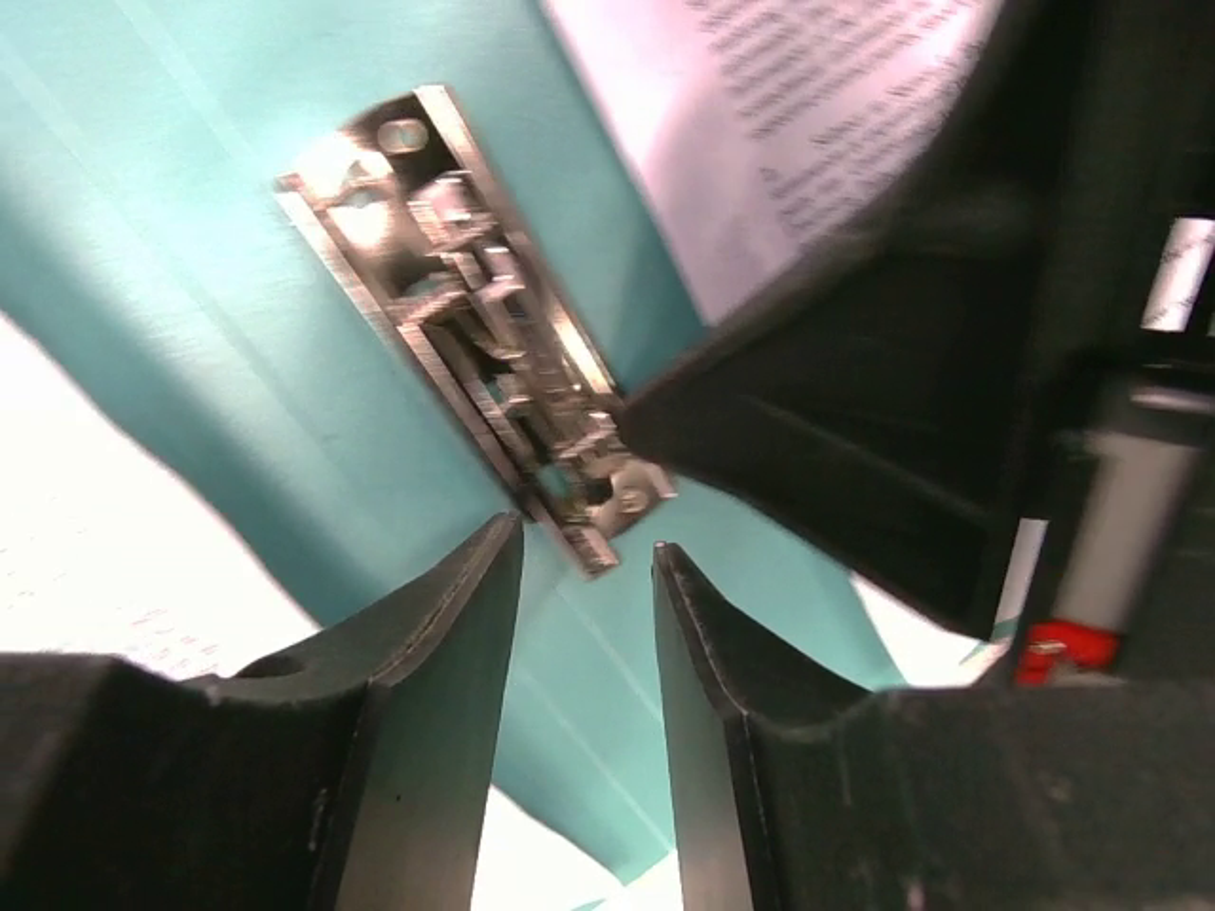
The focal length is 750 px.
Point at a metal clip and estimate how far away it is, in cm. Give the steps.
Position in the image: (475, 323)
Edge pixels: (347, 123), (620, 532)
Size in the image = √((620 - 347)² + (532 - 123)²) = 492 px
True size ≈ 9.8 cm
Depth = focal length · true size / size in the image = 750 · 9.8 / 492 = 14.9 cm
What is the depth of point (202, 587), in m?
0.151
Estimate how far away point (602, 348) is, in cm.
15.6
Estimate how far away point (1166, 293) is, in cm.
7.1
